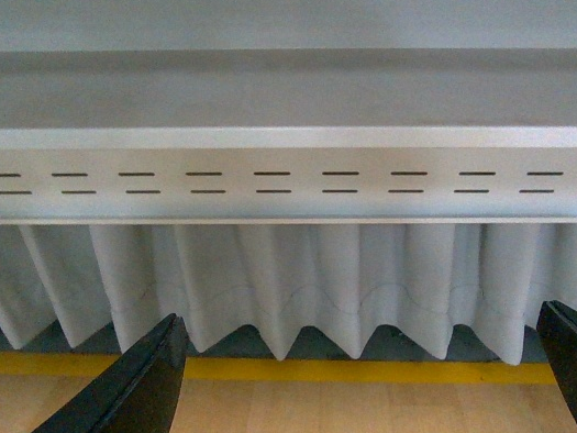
How much distance separates the camera from point (299,77)? Answer: 17.6 inches
distance from camera to point (565,312)? Answer: 3.4 inches
Out of point (447,432) and point (120,423), which one is the farther away? Answer: Point (447,432)
How far into the scene is point (224,290), counting from the camera? Answer: 30.3 inches
